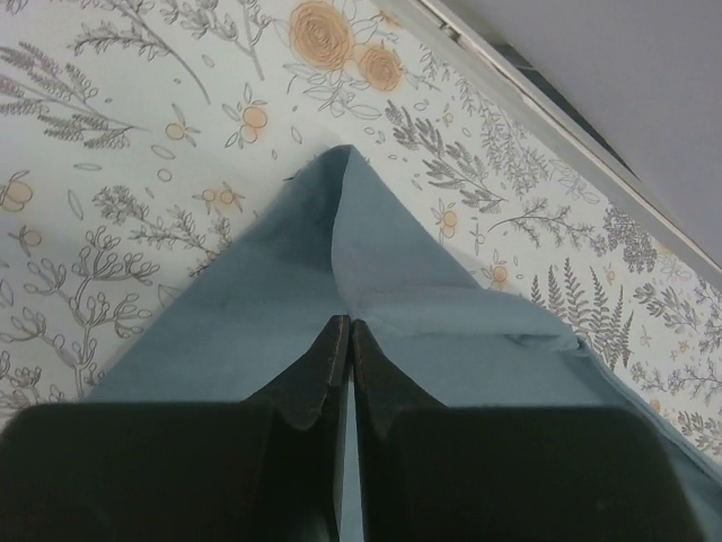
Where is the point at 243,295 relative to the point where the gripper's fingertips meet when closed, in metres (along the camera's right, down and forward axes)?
(-0.056, -0.007, 0.084)

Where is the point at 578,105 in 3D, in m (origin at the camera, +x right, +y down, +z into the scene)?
(0.185, -0.139, 0.359)

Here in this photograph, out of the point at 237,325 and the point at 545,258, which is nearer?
the point at 237,325

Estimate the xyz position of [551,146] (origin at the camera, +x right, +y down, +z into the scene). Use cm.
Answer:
(15.3, -9.9, 33.7)

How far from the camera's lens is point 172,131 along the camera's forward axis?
0.720 feet

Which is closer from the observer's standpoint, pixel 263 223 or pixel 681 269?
pixel 263 223

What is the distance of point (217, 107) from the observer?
0.751ft

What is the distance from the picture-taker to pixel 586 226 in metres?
0.353

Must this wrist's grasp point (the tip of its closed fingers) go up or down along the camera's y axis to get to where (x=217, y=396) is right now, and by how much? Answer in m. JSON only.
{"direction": "down", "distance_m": 0.045}

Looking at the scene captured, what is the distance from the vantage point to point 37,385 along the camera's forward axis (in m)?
0.196

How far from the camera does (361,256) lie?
26.5 centimetres

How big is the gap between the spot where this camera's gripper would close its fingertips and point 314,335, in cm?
10.6

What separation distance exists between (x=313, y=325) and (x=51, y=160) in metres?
0.149

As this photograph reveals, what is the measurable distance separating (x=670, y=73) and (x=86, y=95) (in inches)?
14.08

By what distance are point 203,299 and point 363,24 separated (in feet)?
0.616

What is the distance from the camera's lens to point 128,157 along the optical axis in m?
0.211

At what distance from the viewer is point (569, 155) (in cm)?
34.8

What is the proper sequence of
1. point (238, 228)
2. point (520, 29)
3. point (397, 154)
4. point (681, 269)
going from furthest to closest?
point (681, 269), point (520, 29), point (397, 154), point (238, 228)

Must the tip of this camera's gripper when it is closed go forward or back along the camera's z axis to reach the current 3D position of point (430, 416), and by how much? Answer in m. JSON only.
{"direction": "back", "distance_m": 0.116}

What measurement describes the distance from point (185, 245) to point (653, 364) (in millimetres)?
408

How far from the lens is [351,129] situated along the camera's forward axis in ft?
0.860

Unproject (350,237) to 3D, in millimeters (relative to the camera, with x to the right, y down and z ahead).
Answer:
(-1, -22, 261)

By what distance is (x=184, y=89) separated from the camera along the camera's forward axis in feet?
0.727

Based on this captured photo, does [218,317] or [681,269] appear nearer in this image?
[218,317]

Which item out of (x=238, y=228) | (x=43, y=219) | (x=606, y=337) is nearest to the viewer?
(x=43, y=219)

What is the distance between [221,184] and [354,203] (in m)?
0.076

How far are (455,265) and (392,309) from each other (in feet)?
0.187
